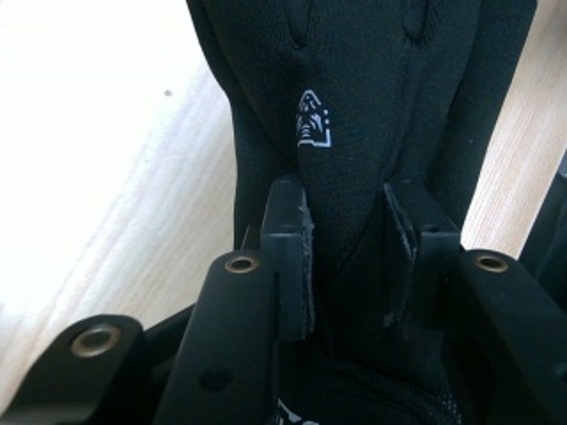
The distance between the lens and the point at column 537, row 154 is 24.8 centimeters.
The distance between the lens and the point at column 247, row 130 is 12.0 centimeters.
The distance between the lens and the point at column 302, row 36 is 9.4 centimeters.
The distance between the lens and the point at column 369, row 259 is 10.1 centimeters.
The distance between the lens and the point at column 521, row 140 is 24.8 centimeters.
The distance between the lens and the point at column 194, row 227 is 21.4 centimeters.
